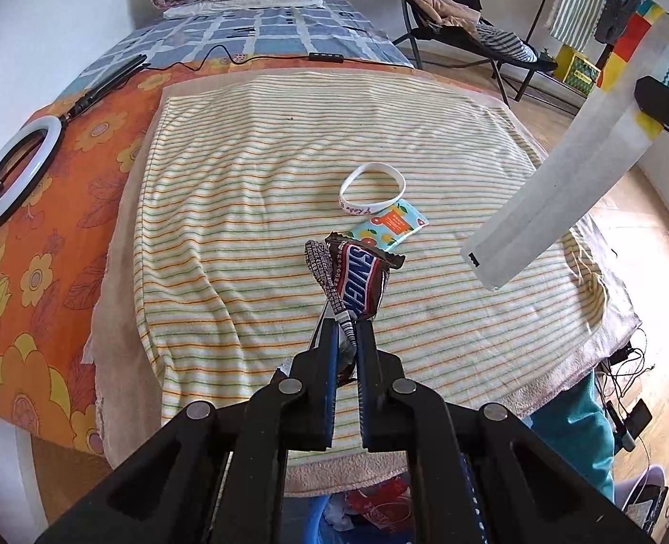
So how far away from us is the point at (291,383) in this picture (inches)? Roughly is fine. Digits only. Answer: 3
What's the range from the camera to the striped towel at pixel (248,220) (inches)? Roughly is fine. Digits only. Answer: 10
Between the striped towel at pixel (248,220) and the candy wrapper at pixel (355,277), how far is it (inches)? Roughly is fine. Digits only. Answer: 6
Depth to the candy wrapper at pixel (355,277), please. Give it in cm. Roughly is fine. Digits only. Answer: 12
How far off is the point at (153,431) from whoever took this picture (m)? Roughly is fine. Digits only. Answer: 0.16
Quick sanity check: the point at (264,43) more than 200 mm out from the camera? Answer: yes
